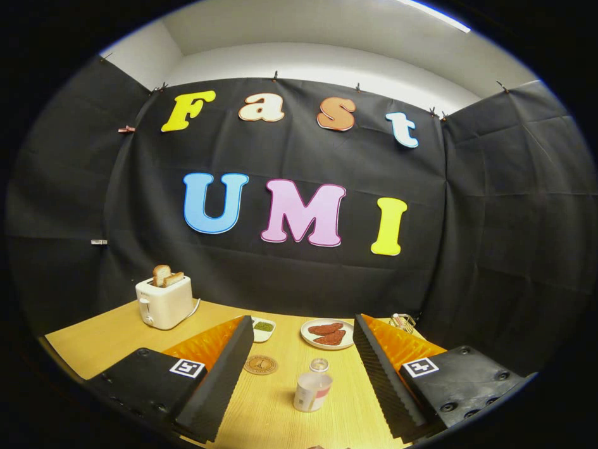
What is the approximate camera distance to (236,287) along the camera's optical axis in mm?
865

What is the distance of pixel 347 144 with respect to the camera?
0.93m

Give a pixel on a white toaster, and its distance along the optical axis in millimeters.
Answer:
(164,301), 494 millimeters

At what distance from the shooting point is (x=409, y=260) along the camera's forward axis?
90.0 cm

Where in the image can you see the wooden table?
(106, 345)

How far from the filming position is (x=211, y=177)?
888 millimetres

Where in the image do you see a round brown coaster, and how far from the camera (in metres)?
[260,365], 0.401 metres

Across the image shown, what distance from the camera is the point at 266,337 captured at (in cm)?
54.2

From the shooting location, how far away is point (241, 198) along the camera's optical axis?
88.8cm

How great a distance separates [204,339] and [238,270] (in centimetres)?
81.7

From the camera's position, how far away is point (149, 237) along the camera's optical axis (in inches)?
33.74

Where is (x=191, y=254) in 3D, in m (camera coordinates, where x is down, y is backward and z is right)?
(0.156, -0.864, -0.501)

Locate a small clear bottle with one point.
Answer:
[313, 389]

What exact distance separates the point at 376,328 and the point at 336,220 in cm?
80.1

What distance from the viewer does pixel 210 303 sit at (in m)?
0.77

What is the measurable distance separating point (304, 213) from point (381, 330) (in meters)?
0.80

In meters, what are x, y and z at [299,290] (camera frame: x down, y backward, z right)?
(0.332, -0.873, 0.001)

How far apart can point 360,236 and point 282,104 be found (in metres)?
0.87

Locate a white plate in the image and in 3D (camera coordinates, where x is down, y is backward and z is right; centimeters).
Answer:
(330, 334), at (41.8, -59.2, 10.0)
